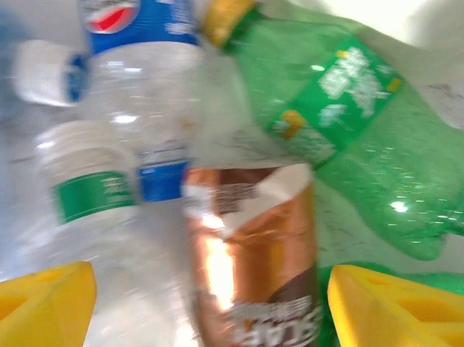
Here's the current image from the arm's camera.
Prompt: Would it be a mistake to describe the copper-brown label seen at (x=250, y=216) as being to the right of the blue round-logo label seen at (x=111, y=6) in this photo?
Response: No

Prompt: If the image were rotated 90 degrees clockwise, would the yellow cap seen at (x=230, y=3) be above or below the blue round-logo label seen at (x=111, y=6)?
Response: Below

Prompt: Plotting raw top-origin pixel (x, y) centers on a standard y-up chart, which point sits nearer the chart's top, the yellow cap seen at (x=230, y=3) or the copper-brown label seen at (x=250, y=216)?
Response: The copper-brown label

